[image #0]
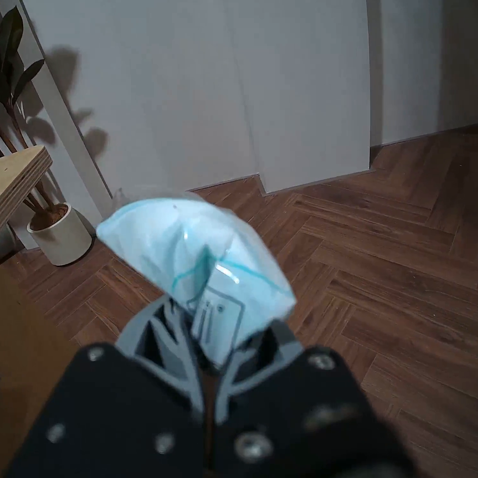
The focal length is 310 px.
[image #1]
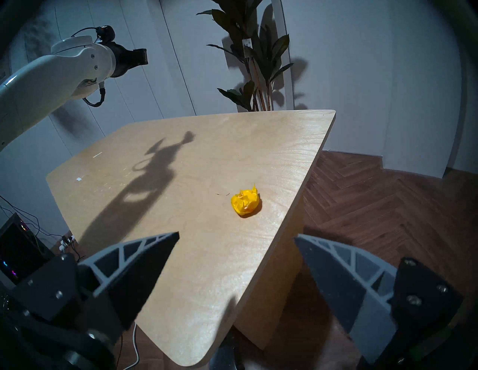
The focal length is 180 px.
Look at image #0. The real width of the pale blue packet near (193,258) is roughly 1.4 inches.
